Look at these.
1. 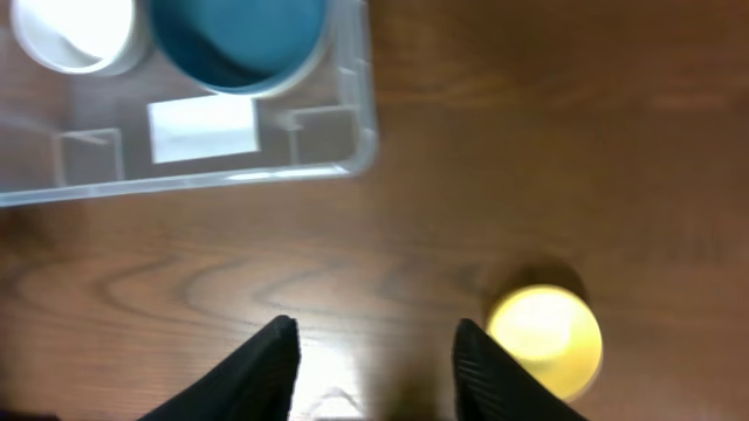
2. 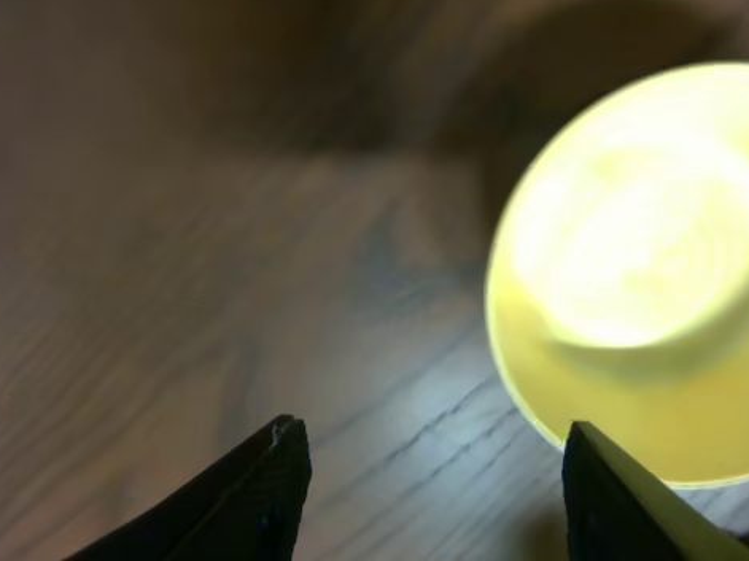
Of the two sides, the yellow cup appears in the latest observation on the right.
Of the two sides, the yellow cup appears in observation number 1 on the right.
